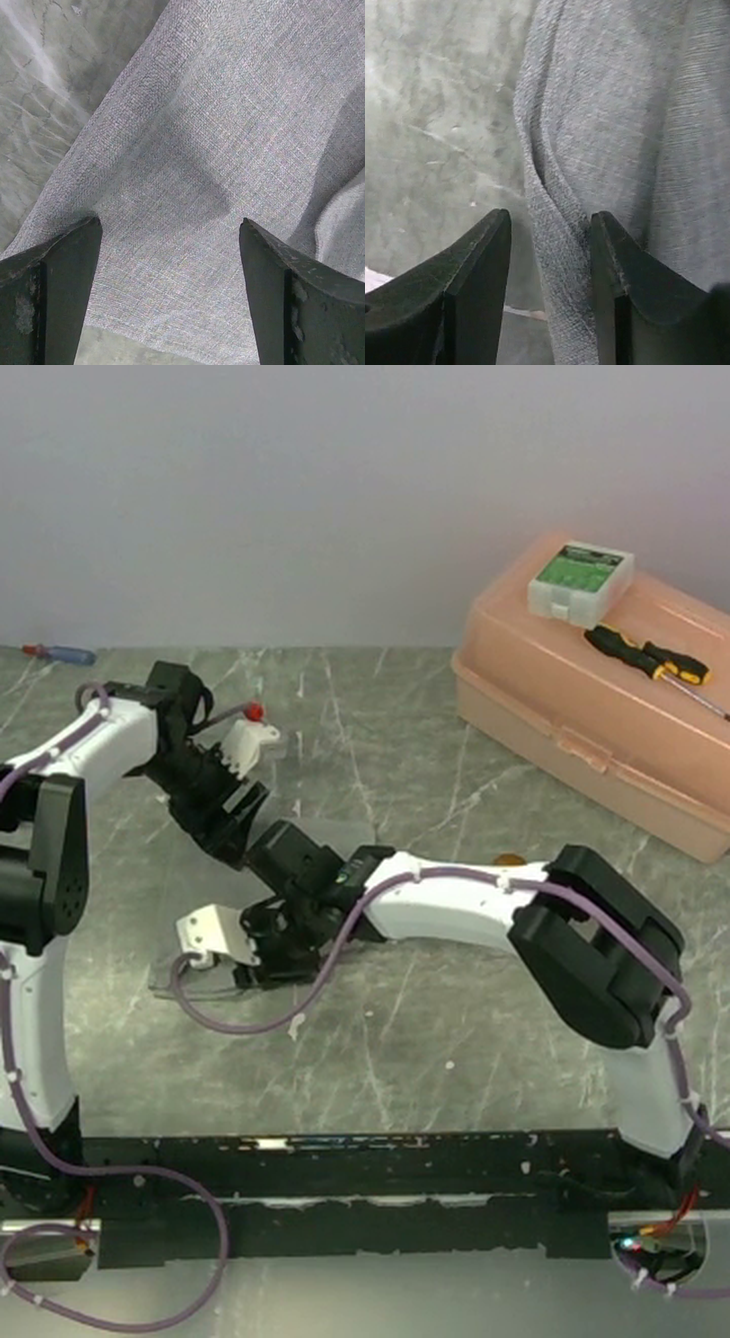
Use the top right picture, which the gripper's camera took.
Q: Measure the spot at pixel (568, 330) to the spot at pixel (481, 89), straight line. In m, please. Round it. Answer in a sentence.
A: The distance of the spot at pixel (568, 330) from the spot at pixel (481, 89) is about 0.08 m.
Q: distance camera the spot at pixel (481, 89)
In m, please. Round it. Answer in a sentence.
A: In this image, the depth of the spot at pixel (481, 89) is roughly 0.15 m.
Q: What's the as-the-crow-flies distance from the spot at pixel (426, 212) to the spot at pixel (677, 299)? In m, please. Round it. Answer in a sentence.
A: Between the spot at pixel (426, 212) and the spot at pixel (677, 299), the distance is 0.10 m.
